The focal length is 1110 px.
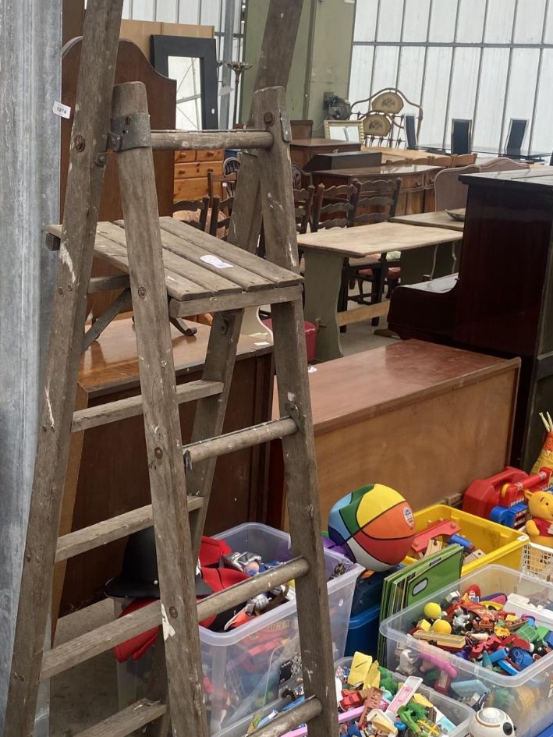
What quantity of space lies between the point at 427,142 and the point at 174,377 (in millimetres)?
17851

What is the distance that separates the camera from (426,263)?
796 cm

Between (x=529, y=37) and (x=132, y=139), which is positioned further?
(x=529, y=37)

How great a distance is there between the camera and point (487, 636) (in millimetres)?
3321

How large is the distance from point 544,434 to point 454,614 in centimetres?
164

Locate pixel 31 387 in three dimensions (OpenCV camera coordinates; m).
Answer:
(-0.51, 0.04, 2.30)

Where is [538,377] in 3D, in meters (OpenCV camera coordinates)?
(1.09, 0.03, 4.73)

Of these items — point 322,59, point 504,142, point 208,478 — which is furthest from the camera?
point 504,142

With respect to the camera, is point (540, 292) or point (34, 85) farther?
point (540, 292)

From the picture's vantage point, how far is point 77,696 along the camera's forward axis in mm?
3258

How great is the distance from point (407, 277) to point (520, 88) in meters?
10.6

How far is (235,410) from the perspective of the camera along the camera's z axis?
3.40 m

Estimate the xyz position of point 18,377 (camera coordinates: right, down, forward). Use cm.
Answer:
(-54, 2, 230)

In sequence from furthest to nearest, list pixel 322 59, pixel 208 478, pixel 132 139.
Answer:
1. pixel 322 59
2. pixel 208 478
3. pixel 132 139

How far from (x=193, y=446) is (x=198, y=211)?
32.5 feet

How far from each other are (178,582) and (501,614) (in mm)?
1851

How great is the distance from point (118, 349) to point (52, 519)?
1.00 m

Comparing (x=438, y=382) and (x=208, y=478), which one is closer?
(x=208, y=478)

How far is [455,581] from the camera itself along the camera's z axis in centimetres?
363

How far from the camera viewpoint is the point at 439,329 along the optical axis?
4.92m

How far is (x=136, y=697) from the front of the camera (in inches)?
117

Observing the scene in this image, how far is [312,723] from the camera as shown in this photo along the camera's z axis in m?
2.22

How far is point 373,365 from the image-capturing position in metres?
4.36
